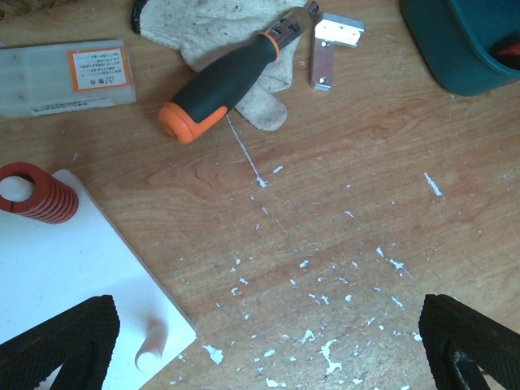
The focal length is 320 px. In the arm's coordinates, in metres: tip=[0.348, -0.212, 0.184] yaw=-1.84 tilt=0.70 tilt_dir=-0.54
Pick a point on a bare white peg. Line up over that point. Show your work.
Bare white peg: at (150, 345)
Going straight down, the gripper lands at: (225, 286)
Error right in the picture ≈ -0.046 m
Error up in the picture ≈ -0.028 m
Picture right, in the arm's axes = (cos(yaw), sin(yaw)) = (cos(-1.84), sin(-1.84)) = (-0.266, -0.964)
Picture up, in the arm's axes = (-sin(yaw), cos(yaw)) = (0.964, -0.266)
Move = error right · picture right + error up · picture up = -0.046 · (-0.266, -0.964) + (-0.028) · (0.964, -0.266) = (-0.015, 0.052) m
Target = tip + move = (0.348, -0.212) + (-0.015, 0.052) = (0.333, -0.160) m
Distance to move = √((-0.015)² + 0.052²) = 0.054 m
Lined up to begin with (within 0.02 m)? 0.054 ≥ 0.02, so no
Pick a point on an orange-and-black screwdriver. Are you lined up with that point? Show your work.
Orange-and-black screwdriver: at (223, 85)
Going straight down, the gripper lands at: (225, 286)
Error right in the picture ≈ -0.007 m
Error up in the picture ≈ 0.150 m
Picture right, in the arm's axes = (cos(yaw), sin(yaw)) = (cos(-1.84), sin(-1.84)) = (-0.266, -0.964)
Picture up, in the arm's axes = (-sin(yaw), cos(yaw)) = (0.964, -0.266)
Move = error right · picture right + error up · picture up = -0.007 · (-0.266, -0.964) + 0.150 · (0.964, -0.266) = (0.146, -0.033) m
Target = tip + move = (0.348, -0.212) + (0.146, -0.033) = (0.494, -0.245) m
Distance to move = √(0.146² + (-0.033)²) = 0.150 m
Lined up (within 0.02 m)? 0.150 ≥ 0.02, so no
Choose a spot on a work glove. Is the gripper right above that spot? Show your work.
Work glove: at (219, 32)
Going straight down, the gripper lands at: (225, 286)
Error right in the picture ≈ -0.011 m
Error up in the picture ≈ 0.216 m
Picture right, in the arm's axes = (cos(yaw), sin(yaw)) = (cos(-1.84), sin(-1.84)) = (-0.266, -0.964)
Picture up, in the arm's axes = (-sin(yaw), cos(yaw)) = (0.964, -0.266)
Move = error right · picture right + error up · picture up = -0.011 · (-0.266, -0.964) + 0.216 · (0.964, -0.266) = (0.211, -0.047) m
Target = tip + move = (0.348, -0.212) + (0.211, -0.047) = (0.559, -0.259) m
Distance to move = √(0.211² + (-0.047)²) = 0.216 m
Lined up (within 0.02 m)? 0.216 ≥ 0.02, so no
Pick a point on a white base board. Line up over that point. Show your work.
White base board: at (73, 276)
Going straight down, the gripper lands at: (225, 286)
Error right in the picture ≈ -0.107 m
Error up in the picture ≈ 0.009 m
Picture right, in the arm's axes = (cos(yaw), sin(yaw)) = (cos(-1.84), sin(-1.84)) = (-0.266, -0.964)
Picture up, in the arm's axes = (-sin(yaw), cos(yaw)) = (0.964, -0.266)
Move = error right · picture right + error up · picture up = -0.107 · (-0.266, -0.964) + 0.009 · (0.964, -0.266) = (0.037, 0.101) m
Target = tip + move = (0.348, -0.212) + (0.037, 0.101) = (0.385, -0.111) m
Distance to move = √(0.037² + 0.101²) = 0.108 m
Lined up to begin with (within 0.02 m)? 0.108 ≥ 0.02, so no
